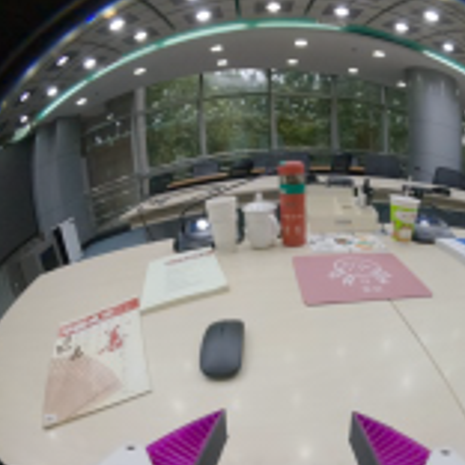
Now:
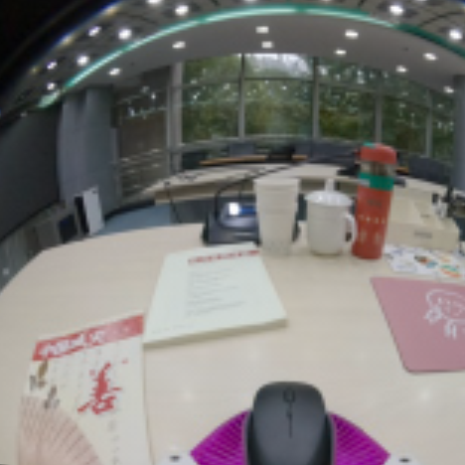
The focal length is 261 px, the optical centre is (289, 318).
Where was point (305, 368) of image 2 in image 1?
[238, 309]
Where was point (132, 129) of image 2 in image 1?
[100, 157]
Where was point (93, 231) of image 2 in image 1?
[75, 259]
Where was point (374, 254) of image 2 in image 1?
[298, 242]
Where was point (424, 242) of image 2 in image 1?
[346, 228]
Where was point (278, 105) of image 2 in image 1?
[239, 119]
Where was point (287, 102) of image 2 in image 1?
[247, 115]
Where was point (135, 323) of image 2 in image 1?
[133, 302]
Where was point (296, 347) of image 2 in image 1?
[234, 300]
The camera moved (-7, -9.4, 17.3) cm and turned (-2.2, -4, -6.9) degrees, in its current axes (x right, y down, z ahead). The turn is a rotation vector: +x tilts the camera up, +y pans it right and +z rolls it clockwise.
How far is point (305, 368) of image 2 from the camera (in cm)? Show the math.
Same point in image 1: (238, 309)
Lens distortion: small
Corrected for the turn = (238, 309) rotated by (2.2, 4, 6.9) degrees = (259, 294)
Disparity in y = 294 - 368 = -74 px
Pixels from centre = 294 - 318 = -24 px
Depth = (focal length × move down - pixels from centre × move ahead) / disparity = (261 × (-9.4) - (-24) × 17.3) / (-74) = (-2453.4 - (-415.2)) / (-74) = -2038.2 / (-74) = 27.5 cm
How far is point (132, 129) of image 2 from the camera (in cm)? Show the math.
Same point in image 1: (100, 157)
Lens distortion: too large to triangulate
Depth by eye ≈ 331.3 cm
